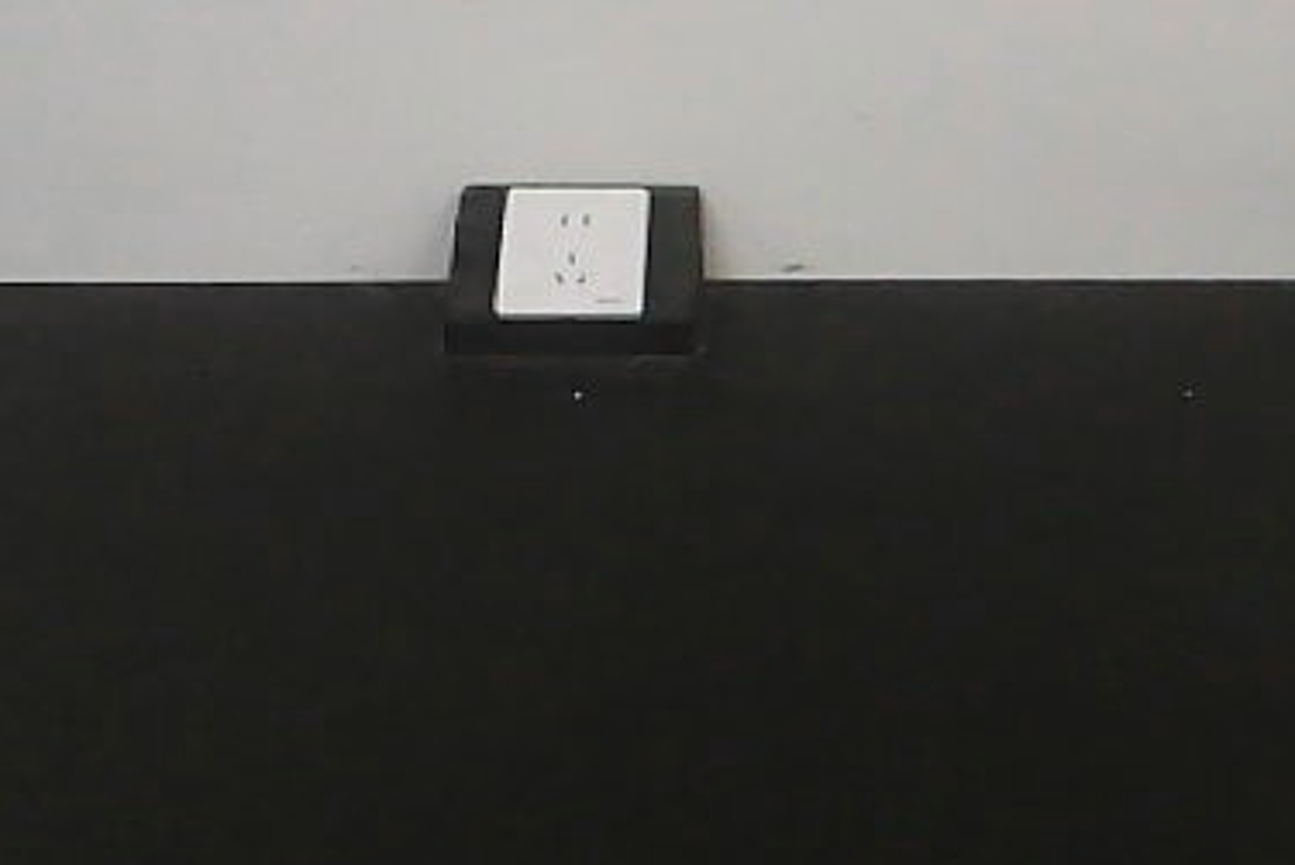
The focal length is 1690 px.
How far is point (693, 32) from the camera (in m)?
1.007
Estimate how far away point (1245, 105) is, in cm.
102.5
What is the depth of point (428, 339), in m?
1.011
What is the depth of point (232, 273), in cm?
107.3
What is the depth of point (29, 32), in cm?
101.1
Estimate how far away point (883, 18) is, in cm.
100.7
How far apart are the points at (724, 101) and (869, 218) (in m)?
0.118
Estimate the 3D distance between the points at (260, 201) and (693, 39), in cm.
29.1
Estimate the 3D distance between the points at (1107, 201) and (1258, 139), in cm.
9.9
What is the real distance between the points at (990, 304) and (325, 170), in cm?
41.8
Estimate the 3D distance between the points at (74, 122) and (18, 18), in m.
0.069
